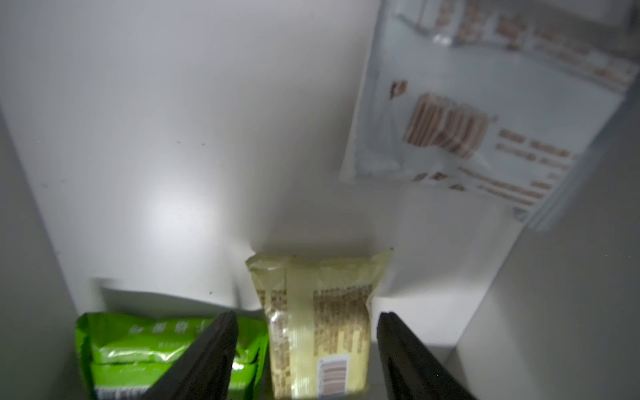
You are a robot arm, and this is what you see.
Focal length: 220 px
(1) What's the distance to the storage box seen at (x=172, y=139) from the camera position?
Solution: 7.1 centimeters
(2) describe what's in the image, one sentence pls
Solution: A blurry view into a white box-like container holding a few small packets, with two dark gripper fingertips at the bottom edge.
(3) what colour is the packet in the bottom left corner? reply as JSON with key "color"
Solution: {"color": "green"}
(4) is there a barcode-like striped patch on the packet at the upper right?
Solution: Yes, a brownish striped patch.
(5) Depth-wise, which is further back, the pale yellow packet seen at (x=322, y=276) or the whitish packet seen at (x=467, y=121)?
Solution: the pale yellow packet
(6) Tell me the distance between the whitish packet seen at (x=467, y=121) and the pale yellow packet seen at (x=322, y=276).
Solution: 6.3 centimeters
(7) distance from camera to the green packet seen at (x=139, y=343)?
Solution: 8.8 centimeters
